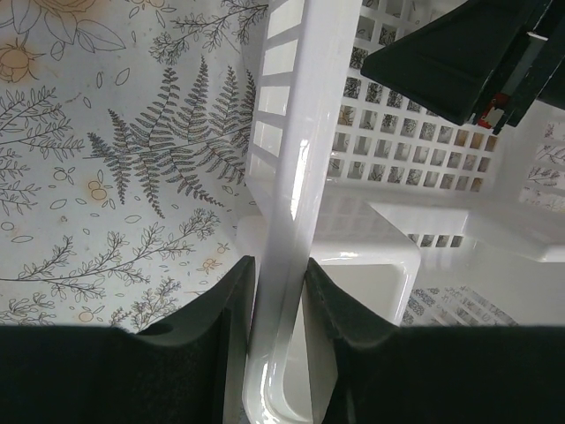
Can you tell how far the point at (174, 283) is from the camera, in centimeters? Roughly 26.4 centimeters
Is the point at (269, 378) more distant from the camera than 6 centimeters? Yes
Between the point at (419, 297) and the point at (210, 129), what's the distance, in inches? Roughly 9.5 inches
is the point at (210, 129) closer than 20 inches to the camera Yes
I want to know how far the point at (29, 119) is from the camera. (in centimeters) Roughly 19.8 centimeters
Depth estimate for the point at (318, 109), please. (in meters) Roughly 0.102 meters
